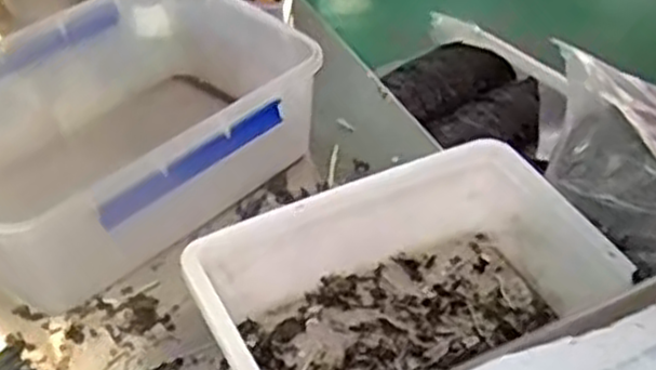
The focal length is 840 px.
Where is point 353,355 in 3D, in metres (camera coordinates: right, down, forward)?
(0.026, 0.167, 0.806)

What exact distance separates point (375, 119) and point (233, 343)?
1.644 feet

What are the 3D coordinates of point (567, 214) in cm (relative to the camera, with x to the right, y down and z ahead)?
(23.9, 2.9, 81.5)

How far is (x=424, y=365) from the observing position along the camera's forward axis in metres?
0.792

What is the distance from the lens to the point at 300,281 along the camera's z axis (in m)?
0.861

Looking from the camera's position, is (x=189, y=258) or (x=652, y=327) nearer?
(x=652, y=327)

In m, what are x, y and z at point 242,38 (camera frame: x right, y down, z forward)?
(-0.104, -0.180, 1.086)

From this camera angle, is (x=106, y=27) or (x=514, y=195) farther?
(x=106, y=27)

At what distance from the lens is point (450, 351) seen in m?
0.797

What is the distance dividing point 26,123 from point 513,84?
48.46 inches

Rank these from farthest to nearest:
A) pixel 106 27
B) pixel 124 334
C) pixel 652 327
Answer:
pixel 106 27 → pixel 124 334 → pixel 652 327

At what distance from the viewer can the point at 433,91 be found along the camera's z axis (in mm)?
2055

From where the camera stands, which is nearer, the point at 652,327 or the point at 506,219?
the point at 652,327

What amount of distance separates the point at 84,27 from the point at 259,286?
17.08 inches

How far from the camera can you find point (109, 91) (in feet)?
3.601

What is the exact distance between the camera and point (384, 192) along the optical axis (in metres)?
0.888

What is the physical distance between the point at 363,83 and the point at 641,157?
0.444 m

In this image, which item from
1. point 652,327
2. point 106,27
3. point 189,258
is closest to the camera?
point 652,327

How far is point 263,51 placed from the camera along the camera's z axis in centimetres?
106.6

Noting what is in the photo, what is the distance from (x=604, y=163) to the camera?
82.0 centimetres

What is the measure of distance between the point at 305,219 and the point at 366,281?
96mm

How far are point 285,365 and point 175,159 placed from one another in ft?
0.803

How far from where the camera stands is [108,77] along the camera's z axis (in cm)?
109.8
